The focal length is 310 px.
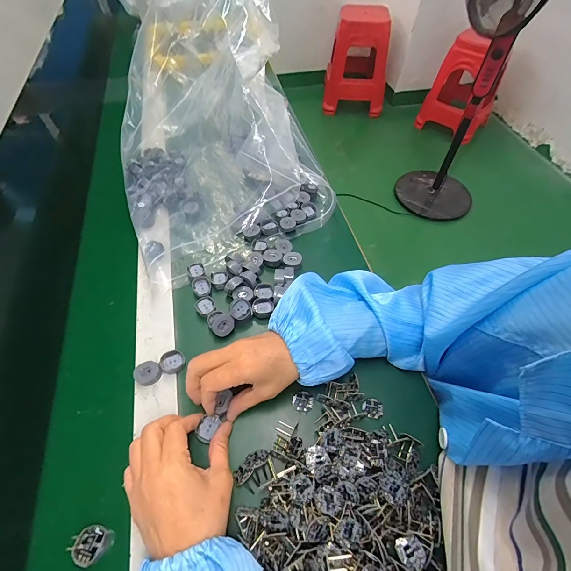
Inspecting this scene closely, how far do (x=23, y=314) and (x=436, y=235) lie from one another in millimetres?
1624

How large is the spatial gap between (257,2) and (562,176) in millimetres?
1871

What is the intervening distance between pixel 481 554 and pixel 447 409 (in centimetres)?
12.6

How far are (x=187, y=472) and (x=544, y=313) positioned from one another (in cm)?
31.2

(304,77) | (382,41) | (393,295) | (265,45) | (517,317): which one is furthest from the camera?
(304,77)

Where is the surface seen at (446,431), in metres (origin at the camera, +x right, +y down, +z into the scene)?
(0.167, 0.152, 0.327)

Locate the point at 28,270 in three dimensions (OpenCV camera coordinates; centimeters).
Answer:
(-73.1, -4.3, 89.2)

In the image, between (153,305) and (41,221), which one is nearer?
(153,305)

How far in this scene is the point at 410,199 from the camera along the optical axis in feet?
5.24

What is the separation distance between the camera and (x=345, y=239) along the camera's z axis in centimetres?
51.9

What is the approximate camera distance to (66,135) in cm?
115.7

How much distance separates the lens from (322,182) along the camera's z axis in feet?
1.73

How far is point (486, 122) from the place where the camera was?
72.77 inches

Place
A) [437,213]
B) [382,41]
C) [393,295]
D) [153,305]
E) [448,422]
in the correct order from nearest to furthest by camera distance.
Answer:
[448,422] → [393,295] → [153,305] → [437,213] → [382,41]

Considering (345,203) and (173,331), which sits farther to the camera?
(345,203)

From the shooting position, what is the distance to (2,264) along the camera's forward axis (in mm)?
824

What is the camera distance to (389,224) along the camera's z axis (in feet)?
4.93

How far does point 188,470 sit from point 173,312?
21.4 cm

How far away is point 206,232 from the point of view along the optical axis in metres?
0.51

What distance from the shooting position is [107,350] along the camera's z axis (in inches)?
16.31

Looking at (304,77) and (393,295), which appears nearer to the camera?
(393,295)

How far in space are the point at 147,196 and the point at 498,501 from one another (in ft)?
1.90

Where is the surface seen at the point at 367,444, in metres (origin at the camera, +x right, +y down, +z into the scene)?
(0.086, 0.166, 0.329)
